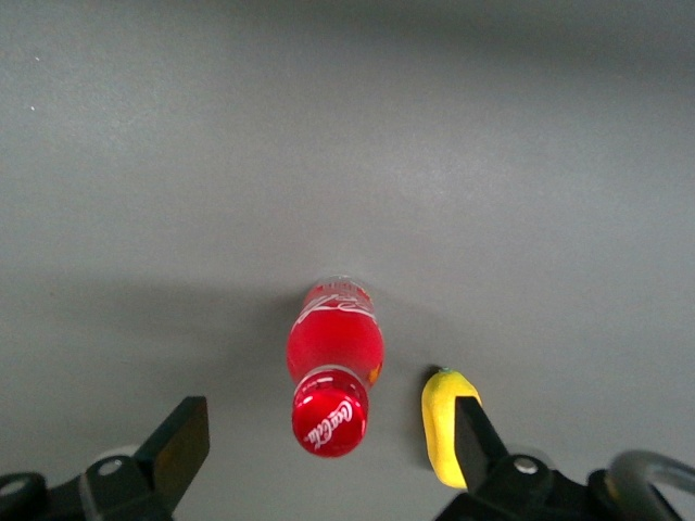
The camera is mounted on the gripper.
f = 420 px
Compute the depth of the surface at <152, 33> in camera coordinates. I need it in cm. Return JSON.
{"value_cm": 30.5}
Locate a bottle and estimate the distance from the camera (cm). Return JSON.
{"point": [335, 345], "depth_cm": 18.6}
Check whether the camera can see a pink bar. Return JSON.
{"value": false}
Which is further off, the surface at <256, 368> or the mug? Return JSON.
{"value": null}
